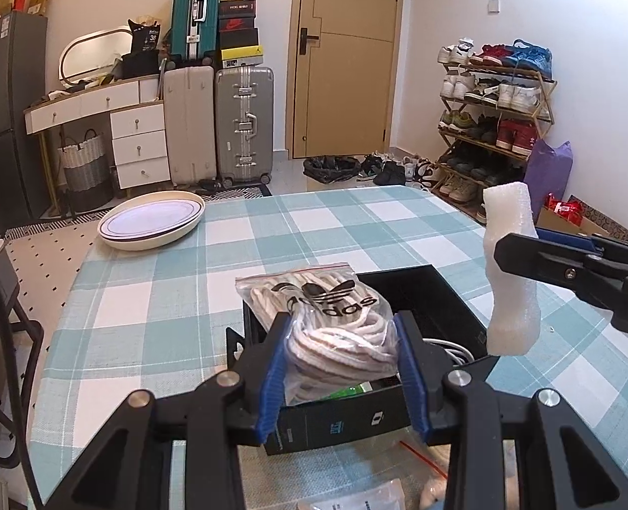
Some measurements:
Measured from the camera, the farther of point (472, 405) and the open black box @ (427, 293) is the open black box @ (427, 293).
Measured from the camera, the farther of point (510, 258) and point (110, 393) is point (110, 393).
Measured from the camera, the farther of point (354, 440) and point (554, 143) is point (554, 143).
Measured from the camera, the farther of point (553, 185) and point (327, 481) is point (553, 185).
